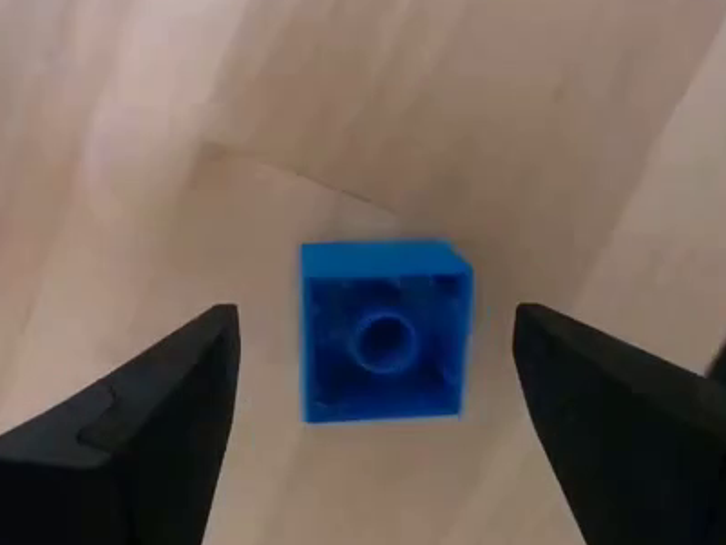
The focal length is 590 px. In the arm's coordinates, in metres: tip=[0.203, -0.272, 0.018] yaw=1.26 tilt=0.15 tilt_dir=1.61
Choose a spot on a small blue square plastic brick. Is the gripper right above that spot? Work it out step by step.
Small blue square plastic brick: at (388, 290)
Where the gripper would land: (367, 325)
Offset right in the picture: about 0.004 m
Offset up in the picture: about 0.006 m
Picture right, in the arm's axes = (cos(yaw), sin(yaw)) = (cos(1.26), sin(1.26)) = (0.306, 0.952)
Picture up, in the arm's axes = (-sin(yaw), cos(yaw)) = (-0.952, 0.306)
Move = offset right * picture right + offset up * picture up = 0.004 * (0.306, 0.952) + 0.006 * (-0.952, 0.306) = (-0.004, 0.006) m
New position = tip + move = (0.203, -0.272) + (-0.004, 0.006) = (0.199, -0.266) m
Distance to move = sqrt((-0.004)^2 + 0.006^2) = 0.007 m
Lined up (within 0.02 m)? 0.007 < 0.02, so yes
